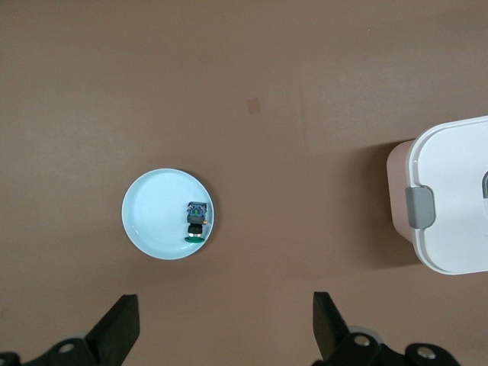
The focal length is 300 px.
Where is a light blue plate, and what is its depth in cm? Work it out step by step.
Pixel: (156, 200)
Edge pixels: (122, 214), (213, 214)
Apparent size = 213 - 122 = 91 px
True size ≈ 18.2 cm
Distance = focal length × true size / apparent size = 300 × 18.2 / 91 = 60.0 cm
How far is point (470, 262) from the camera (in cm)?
45.5
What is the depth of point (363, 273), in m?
0.614
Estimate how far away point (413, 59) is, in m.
0.570
